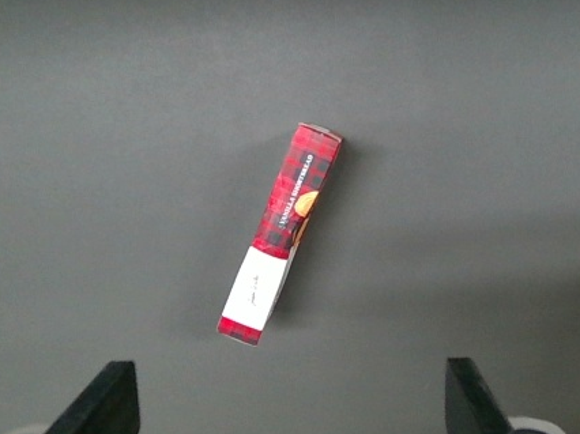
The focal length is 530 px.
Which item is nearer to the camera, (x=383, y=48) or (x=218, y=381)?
(x=383, y=48)

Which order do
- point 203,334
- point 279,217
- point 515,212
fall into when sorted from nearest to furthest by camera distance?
point 279,217
point 515,212
point 203,334

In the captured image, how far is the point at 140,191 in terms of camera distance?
56.8 centimetres

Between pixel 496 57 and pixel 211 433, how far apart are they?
1.685 feet

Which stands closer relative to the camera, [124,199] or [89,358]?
[124,199]

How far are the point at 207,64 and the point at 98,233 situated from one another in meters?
0.216

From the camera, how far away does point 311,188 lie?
492 mm

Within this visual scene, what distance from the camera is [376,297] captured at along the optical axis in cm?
56.6

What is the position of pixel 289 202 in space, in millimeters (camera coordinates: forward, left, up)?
(494, 0, 15)

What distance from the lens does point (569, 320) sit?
1.809 feet

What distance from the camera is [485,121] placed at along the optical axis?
1.714 ft

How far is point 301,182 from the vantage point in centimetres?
49.1

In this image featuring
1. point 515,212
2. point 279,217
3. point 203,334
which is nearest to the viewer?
point 279,217

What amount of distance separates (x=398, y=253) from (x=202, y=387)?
26.5cm

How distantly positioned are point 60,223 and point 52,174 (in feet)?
0.174

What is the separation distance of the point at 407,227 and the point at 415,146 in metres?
0.086

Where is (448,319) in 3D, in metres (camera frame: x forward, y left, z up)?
(0.564, -0.173, -0.110)

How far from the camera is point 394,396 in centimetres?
58.6

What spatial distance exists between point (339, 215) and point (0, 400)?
44.1 centimetres

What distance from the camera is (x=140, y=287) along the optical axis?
0.588 metres

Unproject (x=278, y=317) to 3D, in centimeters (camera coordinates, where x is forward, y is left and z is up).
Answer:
(58.0, 1.2, -10.9)

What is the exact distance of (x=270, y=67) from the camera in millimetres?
534

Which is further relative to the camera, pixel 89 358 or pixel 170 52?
pixel 89 358
